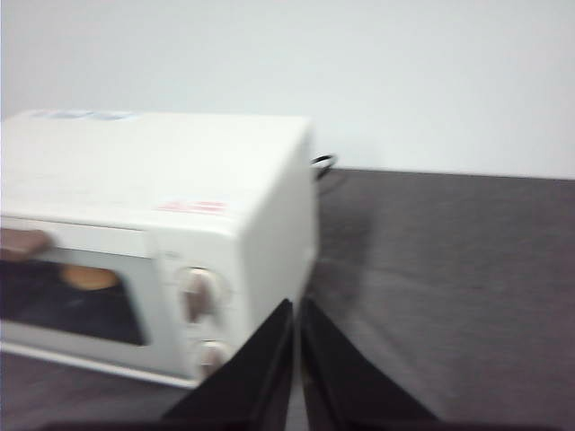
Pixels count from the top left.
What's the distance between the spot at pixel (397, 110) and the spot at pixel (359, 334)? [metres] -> 0.400
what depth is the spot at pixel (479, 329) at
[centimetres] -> 43.0
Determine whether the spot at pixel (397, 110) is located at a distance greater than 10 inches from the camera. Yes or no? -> Yes.
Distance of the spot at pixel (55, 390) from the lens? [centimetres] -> 40.3
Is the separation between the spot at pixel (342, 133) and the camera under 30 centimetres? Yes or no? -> No.
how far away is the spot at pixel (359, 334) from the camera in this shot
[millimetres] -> 435
